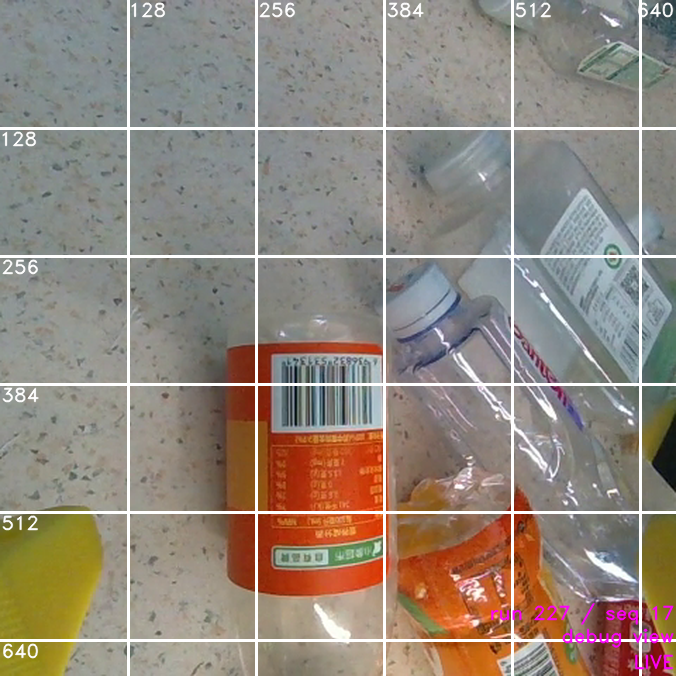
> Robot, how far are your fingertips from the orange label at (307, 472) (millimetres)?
Estimated at 74 millimetres.
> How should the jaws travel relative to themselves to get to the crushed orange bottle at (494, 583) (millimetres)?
Move 44 millimetres to the right, 89 millimetres down and 63 millimetres forward.
